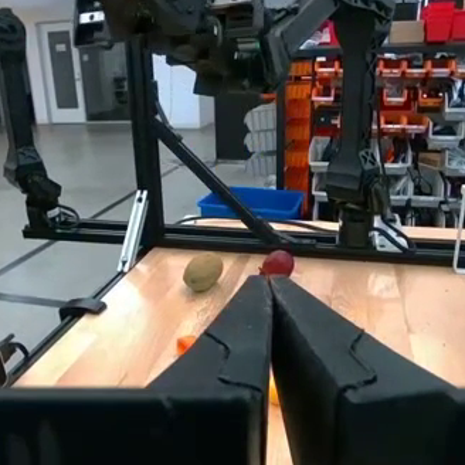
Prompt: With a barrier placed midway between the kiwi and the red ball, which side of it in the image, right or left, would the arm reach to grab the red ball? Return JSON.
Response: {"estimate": "right"}

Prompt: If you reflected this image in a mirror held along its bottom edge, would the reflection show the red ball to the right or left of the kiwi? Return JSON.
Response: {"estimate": "right"}

